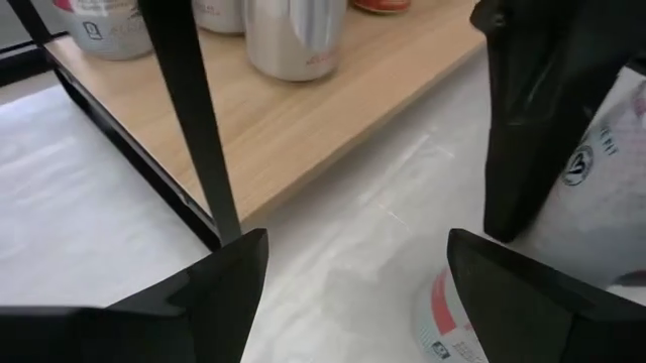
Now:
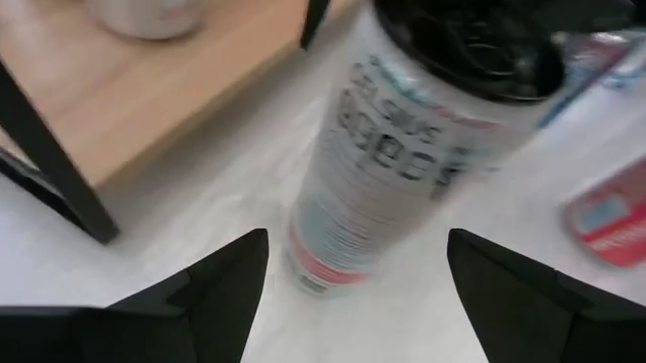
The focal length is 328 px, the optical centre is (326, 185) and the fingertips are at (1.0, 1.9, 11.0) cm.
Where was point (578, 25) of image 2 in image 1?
out of view
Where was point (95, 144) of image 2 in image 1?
[245, 177]
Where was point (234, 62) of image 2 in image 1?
[368, 105]
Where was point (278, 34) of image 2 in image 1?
[410, 78]
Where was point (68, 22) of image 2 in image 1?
[227, 65]
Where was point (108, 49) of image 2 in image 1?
[257, 90]
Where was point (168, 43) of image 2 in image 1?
[306, 85]
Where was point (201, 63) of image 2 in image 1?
[336, 105]
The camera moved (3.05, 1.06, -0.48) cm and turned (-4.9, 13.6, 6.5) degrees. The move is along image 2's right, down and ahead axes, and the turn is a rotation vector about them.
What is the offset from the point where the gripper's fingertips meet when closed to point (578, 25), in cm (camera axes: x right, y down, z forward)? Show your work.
In image 1: out of view, so can't triangulate
Depth ≈ 12.5 cm
Right of the camera ≈ 9.8 cm
Down from the camera ≈ -6.2 cm
From the fingertips = (right, down, depth) − fingertips = (9.8, -6.2, 12.5) − (1.0, 1.9, 11.0) = (8.8, -8.1, 1.5) cm
Between the fingers? no
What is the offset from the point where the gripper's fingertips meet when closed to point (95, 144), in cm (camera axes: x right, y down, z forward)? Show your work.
In image 1: (245, 177)
Lens distortion: small
With the camera's turn undone = (245, 177) rotated by (4.9, -13.6, -6.5) degrees = (153, 162)
Parallax in x = 153 − 95 = 58 px
Pixels from centre = 153 − 326 = -173 px
Depth = (focal length × move right − pixels from centre × move ahead) / parallax = (328 × 3.05 − (-173) × (-0.48)) / 58 = (1000.4 − 83.04) / 58 = 917.36 / 58 = 15.8 cm
Right of the camera ≈ -11.3 cm
Down from the camera ≈ -2.0 cm
From the fingertips = (right, down, depth) − fingertips = (-11.3, -2.0, 15.8) − (1.0, 1.9, 11.0) = (-12.3, -3.9, 4.8) cm
Between the fingers? no
